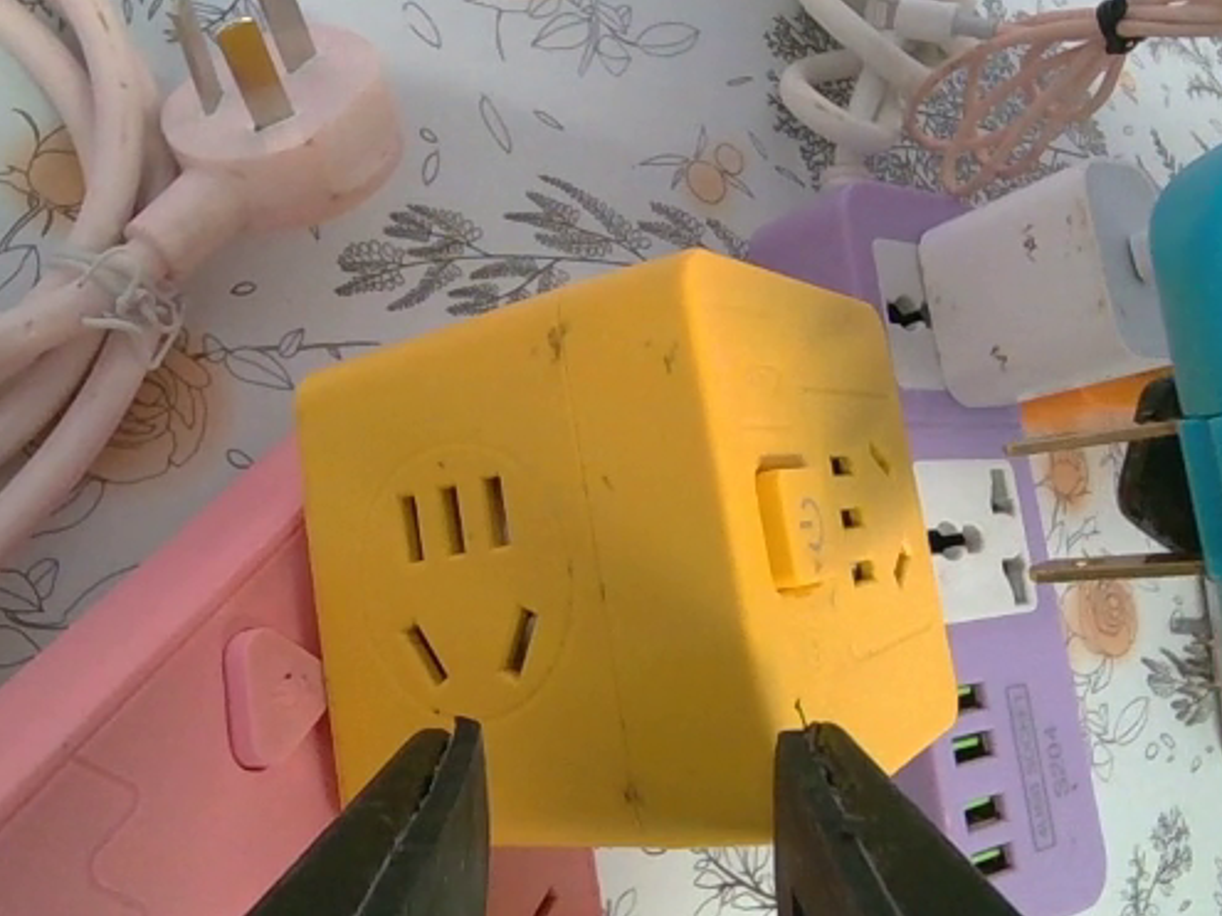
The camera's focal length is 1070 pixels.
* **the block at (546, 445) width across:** 8 cm
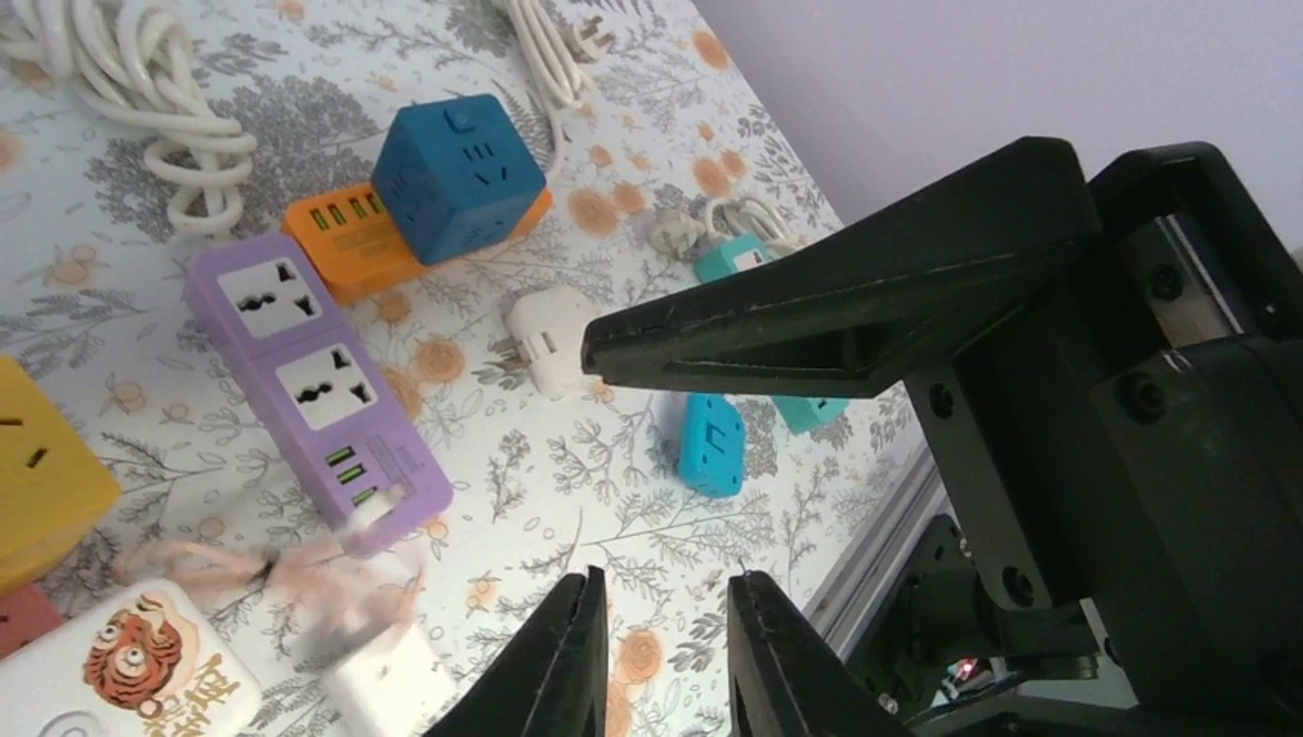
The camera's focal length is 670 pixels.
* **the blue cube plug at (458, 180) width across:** 8 cm
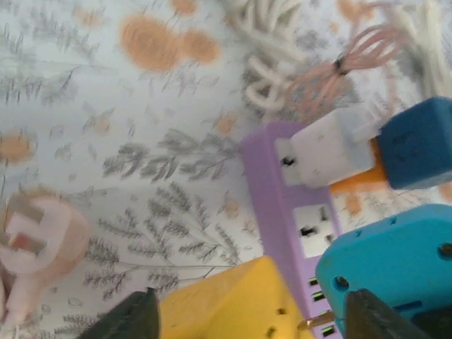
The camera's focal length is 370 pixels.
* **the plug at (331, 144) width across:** 5 cm
